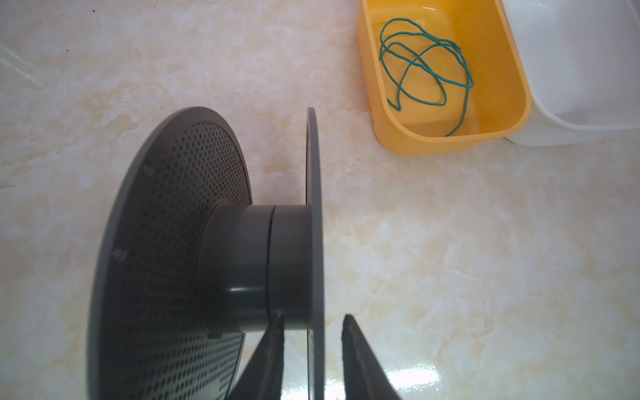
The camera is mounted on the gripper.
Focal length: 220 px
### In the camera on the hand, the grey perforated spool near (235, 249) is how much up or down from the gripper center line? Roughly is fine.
Up by 19 mm

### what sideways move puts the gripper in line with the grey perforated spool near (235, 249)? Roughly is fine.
Left by 36 mm

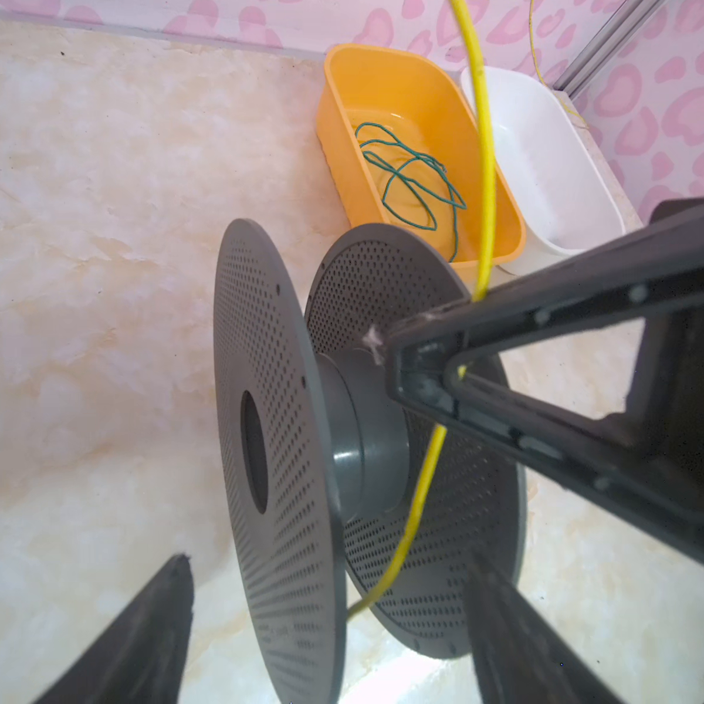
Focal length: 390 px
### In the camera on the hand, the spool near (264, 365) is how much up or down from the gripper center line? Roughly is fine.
Up by 19 mm

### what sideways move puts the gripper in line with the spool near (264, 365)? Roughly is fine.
Left by 21 mm

